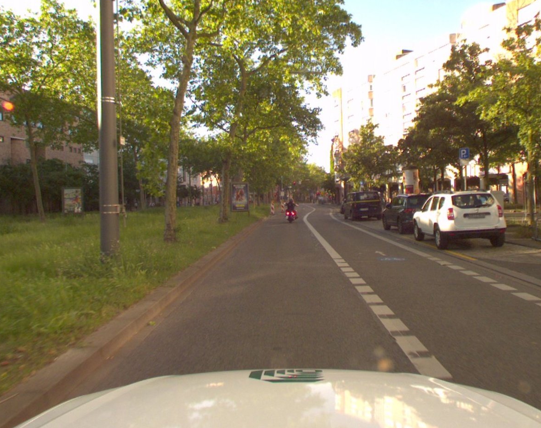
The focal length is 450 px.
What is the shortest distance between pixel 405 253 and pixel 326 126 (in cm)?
2216

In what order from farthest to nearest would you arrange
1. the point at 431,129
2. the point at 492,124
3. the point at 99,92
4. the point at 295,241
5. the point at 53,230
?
the point at 431,129
the point at 53,230
the point at 492,124
the point at 295,241
the point at 99,92

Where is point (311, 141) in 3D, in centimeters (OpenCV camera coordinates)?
(327, -564, 3496)

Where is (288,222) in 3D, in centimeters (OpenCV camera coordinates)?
(120, 52, 2835)

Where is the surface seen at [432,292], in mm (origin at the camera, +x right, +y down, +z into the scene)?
(2522, 1199, 6938)

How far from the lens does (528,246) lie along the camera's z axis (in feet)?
39.0

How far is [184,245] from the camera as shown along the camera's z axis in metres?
12.3

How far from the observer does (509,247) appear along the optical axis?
39.4 ft

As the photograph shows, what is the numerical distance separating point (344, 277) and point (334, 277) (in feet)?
0.64

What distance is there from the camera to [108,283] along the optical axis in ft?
22.5

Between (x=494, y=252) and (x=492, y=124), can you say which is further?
(x=492, y=124)

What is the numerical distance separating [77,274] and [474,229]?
9.76 meters

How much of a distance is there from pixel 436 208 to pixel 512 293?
6.51 m

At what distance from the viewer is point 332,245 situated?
14.3 m

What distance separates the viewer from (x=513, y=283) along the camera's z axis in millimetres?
7659

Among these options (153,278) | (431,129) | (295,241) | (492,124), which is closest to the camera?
(153,278)

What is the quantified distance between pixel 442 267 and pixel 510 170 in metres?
42.8

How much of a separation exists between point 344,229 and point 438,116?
660 cm

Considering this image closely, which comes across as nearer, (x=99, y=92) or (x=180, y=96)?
(x=99, y=92)

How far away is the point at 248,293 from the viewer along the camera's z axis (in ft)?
23.9

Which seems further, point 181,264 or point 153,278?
point 181,264

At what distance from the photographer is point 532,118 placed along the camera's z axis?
1303 cm

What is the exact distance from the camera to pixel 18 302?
5.24m
